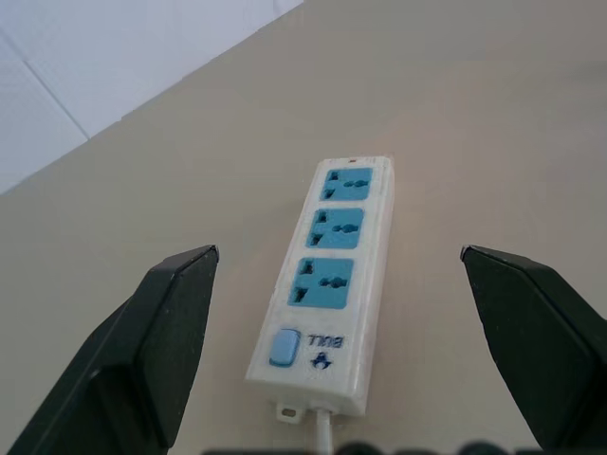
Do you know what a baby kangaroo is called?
A baby kangaroo is called a joey.
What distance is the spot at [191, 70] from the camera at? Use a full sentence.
Seen from the camera, the spot at [191, 70] lies at a depth of 554 millimetres.
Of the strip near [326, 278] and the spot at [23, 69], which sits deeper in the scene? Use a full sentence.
Of the strip near [326, 278] and the spot at [23, 69], the one sitting further away is the spot at [23, 69].
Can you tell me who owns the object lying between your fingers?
I can't tell from the photo.
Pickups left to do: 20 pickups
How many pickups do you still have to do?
I still have 20 pickups left to do.
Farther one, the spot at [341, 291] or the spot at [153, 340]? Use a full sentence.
From the camera's viewpoint, the farther of the spot at [341, 291] and the spot at [153, 340] is the spot at [341, 291].
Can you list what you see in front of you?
I see a white power strip with blue sockets and a cord on a plain beige surface, a white area in the corner, and my dark gripper fingers.
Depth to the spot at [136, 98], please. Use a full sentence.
Along the camera's viewing axis, the spot at [136, 98] is 515 millimetres out.
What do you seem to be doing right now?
Reaching to grasp a power strip.
